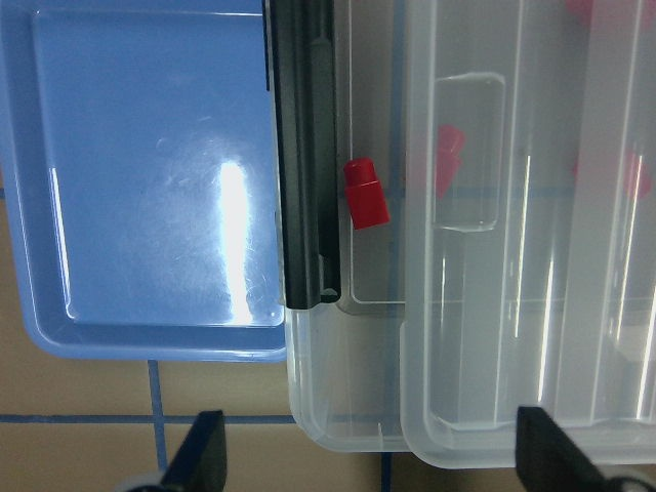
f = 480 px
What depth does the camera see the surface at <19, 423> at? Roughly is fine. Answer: It's roughly 0.50 metres from the lens.
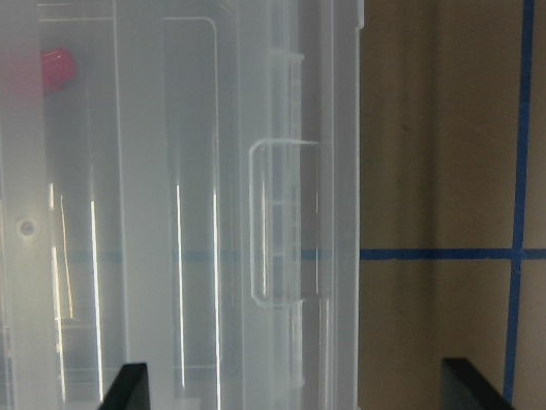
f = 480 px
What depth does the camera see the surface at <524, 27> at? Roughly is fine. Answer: It's roughly 0.43 metres from the lens.
